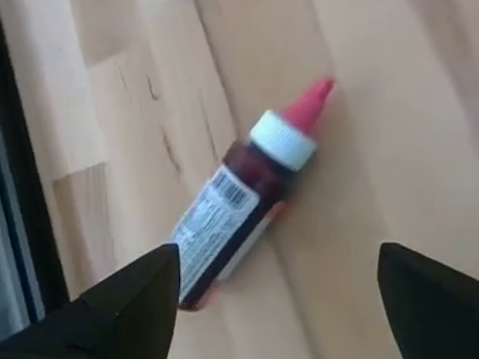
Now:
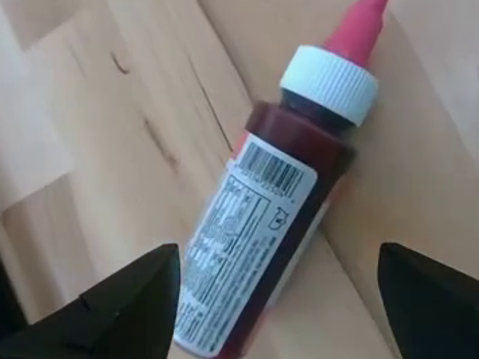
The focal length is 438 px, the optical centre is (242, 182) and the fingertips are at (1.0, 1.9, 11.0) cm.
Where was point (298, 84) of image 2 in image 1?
[260, 136]
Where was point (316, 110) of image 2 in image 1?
[269, 157]
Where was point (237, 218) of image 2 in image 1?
[204, 217]
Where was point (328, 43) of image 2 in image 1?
[285, 114]
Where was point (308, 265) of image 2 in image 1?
[255, 257]
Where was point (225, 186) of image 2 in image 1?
[201, 195]
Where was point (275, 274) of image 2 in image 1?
[224, 258]
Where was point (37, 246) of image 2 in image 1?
[75, 211]
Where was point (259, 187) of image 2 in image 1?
[220, 200]
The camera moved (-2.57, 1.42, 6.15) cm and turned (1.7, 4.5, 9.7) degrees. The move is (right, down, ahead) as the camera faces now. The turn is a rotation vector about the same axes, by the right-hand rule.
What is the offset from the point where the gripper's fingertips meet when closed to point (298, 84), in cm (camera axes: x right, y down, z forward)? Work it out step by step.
Match in image 1: (260, 136)
Lens distortion: small
With the camera's turn undone = (260, 136) rotated by (-1.7, -4.5, -9.7) degrees = (219, 150)
Shift in x = 219 − 298 = -79 px
Pixels from centre = 219 − 242 = -23 px
Depth = (focal length × move right − pixels from centre × move ahead) / shift = (438 × (-2.57) − (-23) × 6.15) / (-79) = (-1125.66 − (-141.45)) / (-79) = -984.21 / (-79) = 12.5 cm
Right of the camera = (x − centre x) × depth / focal length = (298 − 242) × 12.5 / 438 = 1.6 cm
Down from the camera = (y − centre y) × depth / focal length = (84 − 182) × 12.5 / 438 = -2.8 cm
From the fingertips = (right, down, depth) − fingertips = (1.6, -2.8, 12.5) − (1.0, 1.9, 11.0) = (0.6, -4.7, 1.5) cm
If I closed now, would that point be between the fingertips? no
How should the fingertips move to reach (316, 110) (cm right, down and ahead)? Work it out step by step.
Match in image 1: (269, 157)
Lens distortion: small
With the camera's turn undone = (269, 157) rotated by (-1.7, -4.5, -9.7) degrees = (231, 169)
Shift in x = 231 − 316 = -85 px
Pixels from centre = 231 − 242 = -11 px
Depth = (focal length × move right − pixels from centre × move ahead) / shift = (438 × (-2.57) − (-11) × 6.15) / (-85) = (-1125.66 − (-67.65)) / (-85) = -1058.01 / (-85) = 12.4 cm
Right of the camera = (x − centre x) × depth / focal length = (316 − 242) × 12.4 / 438 = 2.1 cm
Down from the camera = (y − centre y) × depth / focal length = (110 − 182) × 12.4 / 438 = -2.0 cm
From the fingertips = (right, down, depth) − fingertips = (2.1, -2.0, 12.4) − (1.0, 1.9, 11.0) = (1.1, -3.9, 1.4) cm
If I closed now, would that point be between the fingertips? no
